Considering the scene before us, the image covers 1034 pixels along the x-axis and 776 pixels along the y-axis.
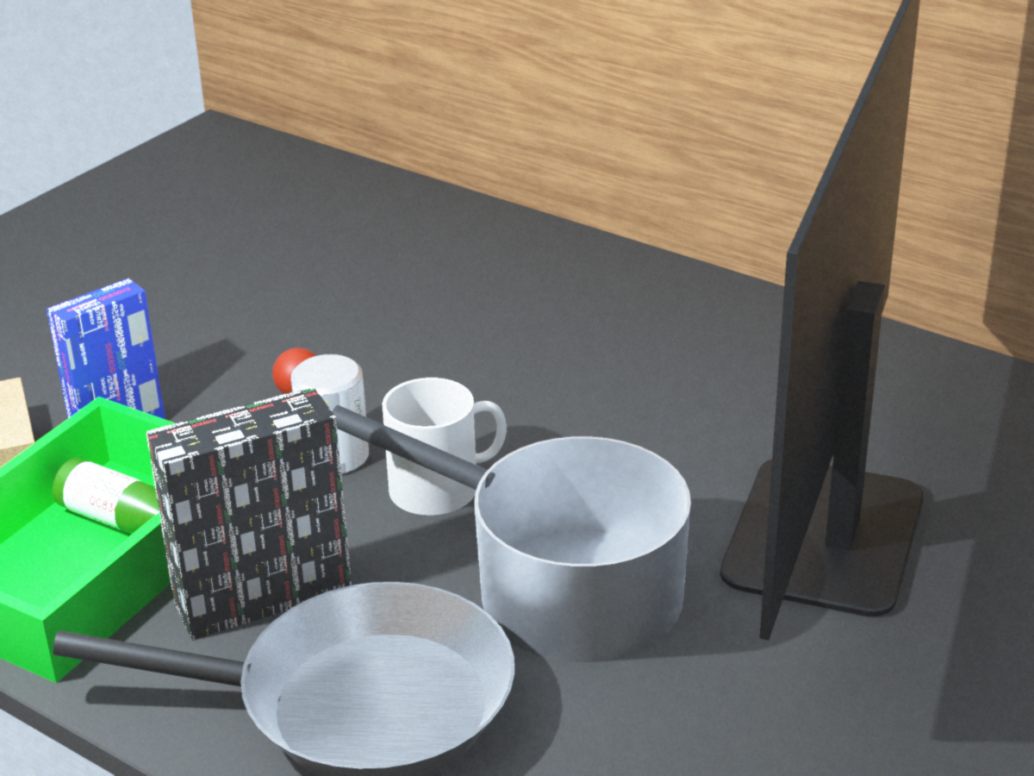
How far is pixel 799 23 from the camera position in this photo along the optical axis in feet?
6.590

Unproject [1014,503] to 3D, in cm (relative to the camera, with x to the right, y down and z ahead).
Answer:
(50.8, 11.8, 181.4)

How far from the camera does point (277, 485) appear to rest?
1.618 m

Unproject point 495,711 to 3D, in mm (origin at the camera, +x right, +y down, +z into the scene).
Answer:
(-18, 276, 1512)

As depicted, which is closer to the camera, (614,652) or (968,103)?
(614,652)

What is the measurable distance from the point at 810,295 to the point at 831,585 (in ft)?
1.379

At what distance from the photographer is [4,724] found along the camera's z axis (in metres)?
2.732

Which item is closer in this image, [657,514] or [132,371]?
[657,514]

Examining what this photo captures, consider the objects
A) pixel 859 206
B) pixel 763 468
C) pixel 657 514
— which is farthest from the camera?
pixel 763 468

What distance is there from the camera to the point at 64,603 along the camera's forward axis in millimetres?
1600

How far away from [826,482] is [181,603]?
26.19 inches

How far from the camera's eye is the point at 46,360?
2.084m

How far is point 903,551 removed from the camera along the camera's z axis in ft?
5.701

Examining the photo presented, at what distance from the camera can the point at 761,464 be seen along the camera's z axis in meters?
1.881

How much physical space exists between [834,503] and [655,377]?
1.201 ft

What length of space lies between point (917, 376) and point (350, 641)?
2.469 feet

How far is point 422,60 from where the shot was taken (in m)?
2.373

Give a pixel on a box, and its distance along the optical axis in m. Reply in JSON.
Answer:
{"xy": [251, 510], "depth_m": 1.619}
